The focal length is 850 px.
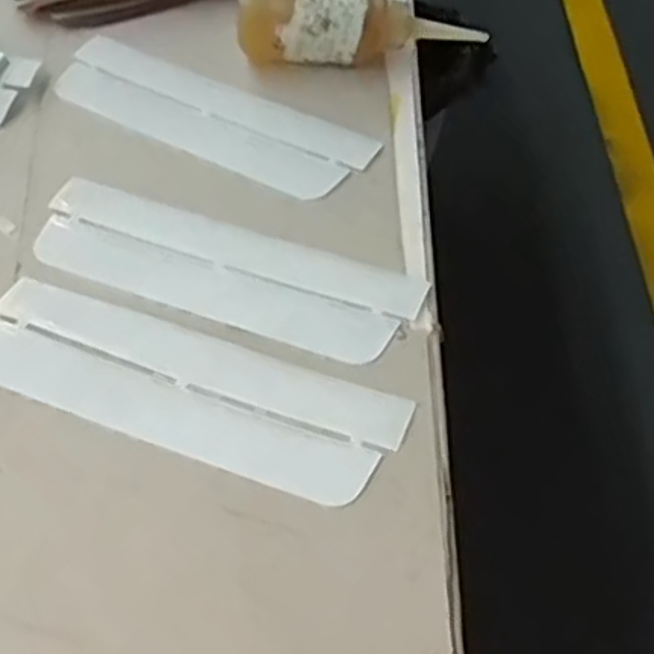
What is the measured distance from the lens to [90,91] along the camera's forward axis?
591mm

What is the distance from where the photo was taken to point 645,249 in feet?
5.58

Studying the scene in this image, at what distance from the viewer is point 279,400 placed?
1.441 ft

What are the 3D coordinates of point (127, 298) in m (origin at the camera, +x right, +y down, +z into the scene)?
(-0.111, -0.016, 0.476)

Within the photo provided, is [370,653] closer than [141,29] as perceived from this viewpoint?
Yes

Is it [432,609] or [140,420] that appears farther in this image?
[140,420]

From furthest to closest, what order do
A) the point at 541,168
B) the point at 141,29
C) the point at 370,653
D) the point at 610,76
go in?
the point at 610,76, the point at 541,168, the point at 141,29, the point at 370,653

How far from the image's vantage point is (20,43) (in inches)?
24.15

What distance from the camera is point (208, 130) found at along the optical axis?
572 millimetres

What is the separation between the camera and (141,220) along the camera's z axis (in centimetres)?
51.9

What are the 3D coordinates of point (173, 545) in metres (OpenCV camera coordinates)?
(-0.071, 0.100, 0.385)

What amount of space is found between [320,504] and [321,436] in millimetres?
39

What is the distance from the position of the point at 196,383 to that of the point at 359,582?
5.38 inches

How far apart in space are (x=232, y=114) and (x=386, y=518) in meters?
0.31

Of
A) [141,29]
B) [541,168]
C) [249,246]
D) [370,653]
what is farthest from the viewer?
[541,168]

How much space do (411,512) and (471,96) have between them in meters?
1.35

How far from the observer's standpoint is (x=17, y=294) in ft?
1.54

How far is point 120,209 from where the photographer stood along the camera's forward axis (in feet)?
1.72

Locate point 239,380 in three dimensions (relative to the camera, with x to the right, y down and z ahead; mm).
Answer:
(-46, 28, 444)

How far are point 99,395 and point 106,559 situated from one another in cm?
9.0

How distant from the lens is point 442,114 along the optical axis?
155.7 centimetres

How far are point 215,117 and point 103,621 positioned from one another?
34.4 cm

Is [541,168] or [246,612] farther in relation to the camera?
[541,168]
